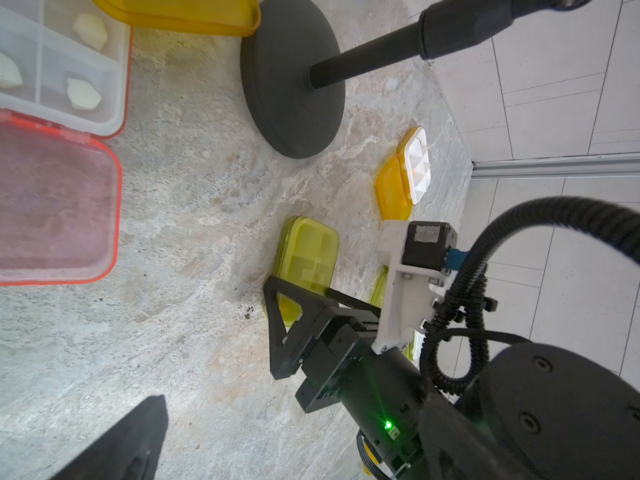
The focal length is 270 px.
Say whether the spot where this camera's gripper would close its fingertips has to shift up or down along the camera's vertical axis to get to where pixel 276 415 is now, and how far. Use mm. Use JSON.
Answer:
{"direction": "down", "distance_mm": 117}

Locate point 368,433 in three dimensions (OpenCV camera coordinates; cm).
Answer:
(2.9, 11.1, 16.3)

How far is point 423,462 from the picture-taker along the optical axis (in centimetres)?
14.1

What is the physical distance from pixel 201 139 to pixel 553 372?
21.7 centimetres

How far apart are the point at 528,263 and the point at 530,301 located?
7.5cm

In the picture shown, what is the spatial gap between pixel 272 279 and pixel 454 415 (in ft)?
0.54

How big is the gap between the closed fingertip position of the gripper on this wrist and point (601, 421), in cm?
10.9

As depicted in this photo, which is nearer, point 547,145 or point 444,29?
point 444,29

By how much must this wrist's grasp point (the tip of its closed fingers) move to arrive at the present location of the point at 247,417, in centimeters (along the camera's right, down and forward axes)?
(-5.9, 10.0, 14.6)

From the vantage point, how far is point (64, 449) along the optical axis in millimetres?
134

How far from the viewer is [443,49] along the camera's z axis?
0.525ft

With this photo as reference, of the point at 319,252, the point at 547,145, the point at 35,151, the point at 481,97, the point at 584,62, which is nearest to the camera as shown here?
the point at 35,151

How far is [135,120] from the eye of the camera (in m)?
0.15

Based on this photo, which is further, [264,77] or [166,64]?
[264,77]

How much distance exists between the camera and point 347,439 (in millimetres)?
393

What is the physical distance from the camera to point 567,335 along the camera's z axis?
0.56m

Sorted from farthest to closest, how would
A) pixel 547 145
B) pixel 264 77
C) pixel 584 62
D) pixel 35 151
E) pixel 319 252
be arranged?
pixel 547 145 > pixel 584 62 > pixel 319 252 > pixel 264 77 > pixel 35 151

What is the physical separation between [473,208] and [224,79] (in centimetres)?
67.9

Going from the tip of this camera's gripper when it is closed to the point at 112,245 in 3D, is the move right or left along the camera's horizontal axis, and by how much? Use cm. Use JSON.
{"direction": "left", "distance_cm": 11.0}

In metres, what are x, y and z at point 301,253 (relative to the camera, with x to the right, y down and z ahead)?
(-0.019, 0.013, 0.242)

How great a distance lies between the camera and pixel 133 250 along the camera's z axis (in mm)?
152

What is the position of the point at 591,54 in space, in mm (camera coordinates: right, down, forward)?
(350, -226, 400)

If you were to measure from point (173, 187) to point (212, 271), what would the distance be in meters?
0.06

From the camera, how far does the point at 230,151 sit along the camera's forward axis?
0.637ft

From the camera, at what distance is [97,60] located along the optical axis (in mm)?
118

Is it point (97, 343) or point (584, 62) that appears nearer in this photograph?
point (97, 343)

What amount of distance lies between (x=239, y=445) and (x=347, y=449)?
23.1 cm
